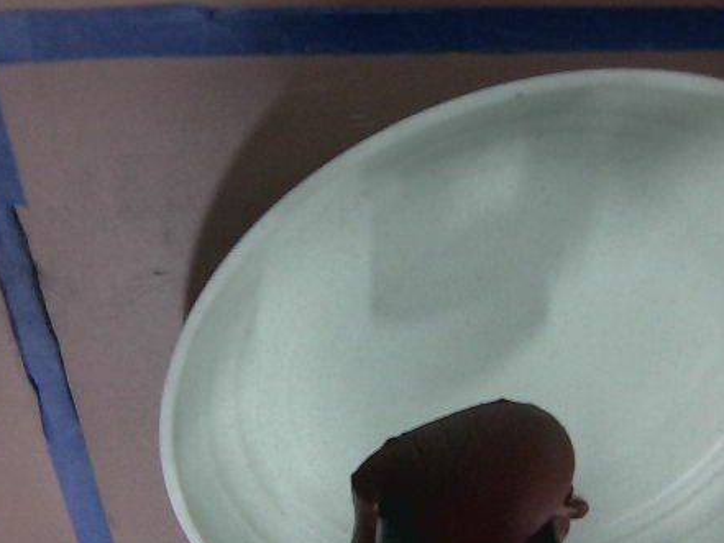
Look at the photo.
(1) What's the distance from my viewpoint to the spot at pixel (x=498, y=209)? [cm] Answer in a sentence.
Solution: The distance between the lens and the spot at pixel (x=498, y=209) is 18.5 cm.
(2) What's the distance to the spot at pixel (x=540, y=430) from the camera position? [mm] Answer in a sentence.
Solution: Looking through the camera, the spot at pixel (x=540, y=430) is about 152 mm away.
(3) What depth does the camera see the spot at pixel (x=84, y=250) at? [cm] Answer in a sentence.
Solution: The estimated depth of the spot at pixel (x=84, y=250) from the camera is 18.2 cm.
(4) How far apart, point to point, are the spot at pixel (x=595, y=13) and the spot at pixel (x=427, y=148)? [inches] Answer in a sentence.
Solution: The vector from the spot at pixel (x=595, y=13) to the spot at pixel (x=427, y=148) has a length of 1.8 in.
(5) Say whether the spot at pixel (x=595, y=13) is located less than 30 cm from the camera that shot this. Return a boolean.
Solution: True
